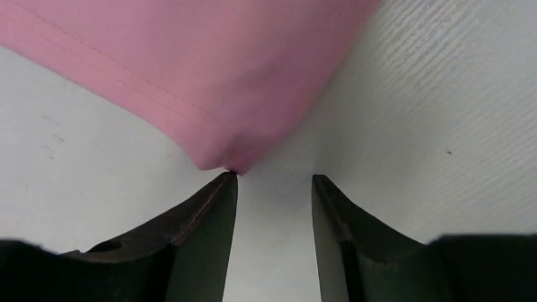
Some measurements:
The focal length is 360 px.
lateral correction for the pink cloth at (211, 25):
left 0.02 m
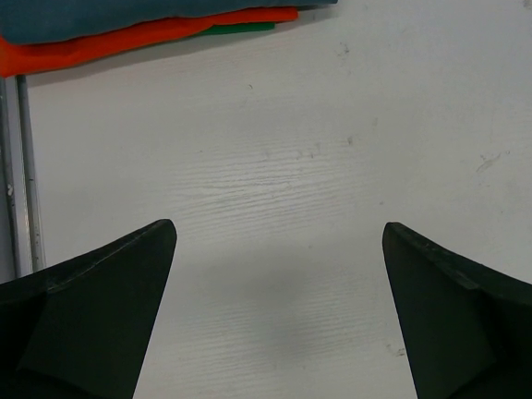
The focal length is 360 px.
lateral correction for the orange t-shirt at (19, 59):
left 0.21 m
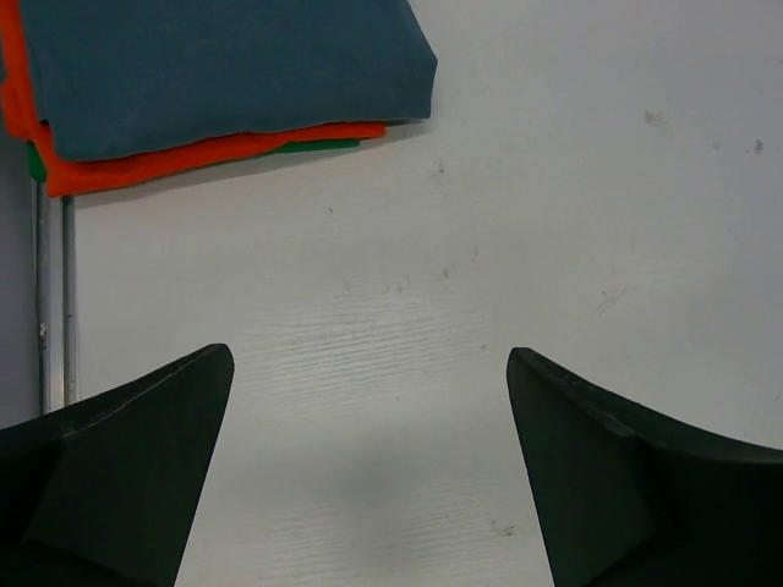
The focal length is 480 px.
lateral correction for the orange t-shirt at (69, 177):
left 0.22 m
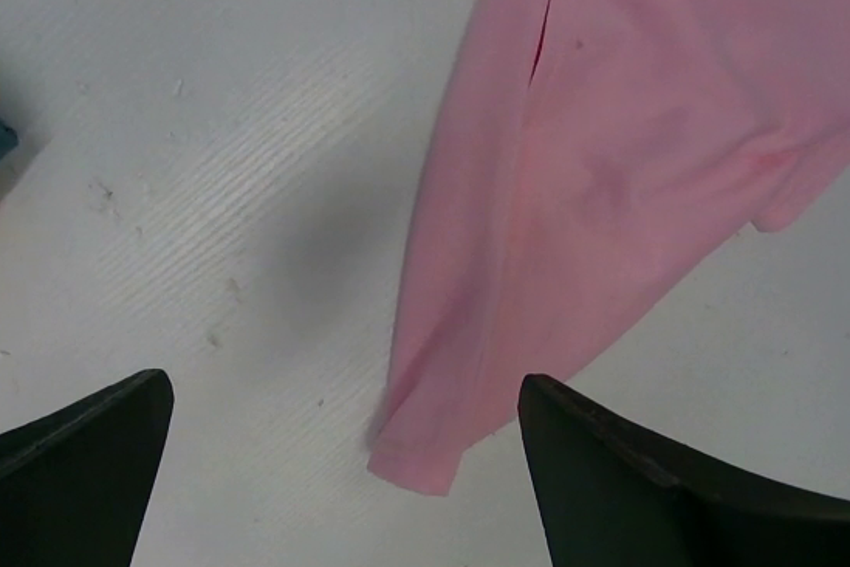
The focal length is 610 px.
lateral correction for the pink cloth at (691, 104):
right 0.16 m
